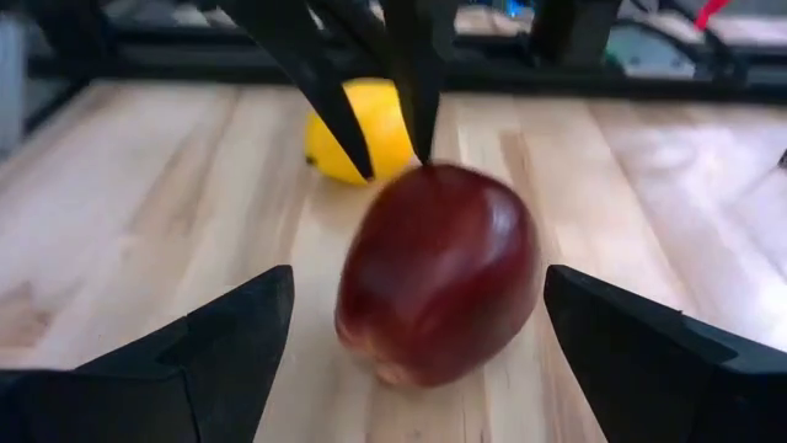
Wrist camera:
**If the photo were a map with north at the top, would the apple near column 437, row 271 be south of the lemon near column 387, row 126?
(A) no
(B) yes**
(B)

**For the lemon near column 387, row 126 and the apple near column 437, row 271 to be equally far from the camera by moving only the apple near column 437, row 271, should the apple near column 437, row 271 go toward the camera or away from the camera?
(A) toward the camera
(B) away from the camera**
(B)

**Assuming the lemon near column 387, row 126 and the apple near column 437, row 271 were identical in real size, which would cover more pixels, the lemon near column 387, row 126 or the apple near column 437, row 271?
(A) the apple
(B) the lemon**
(A)

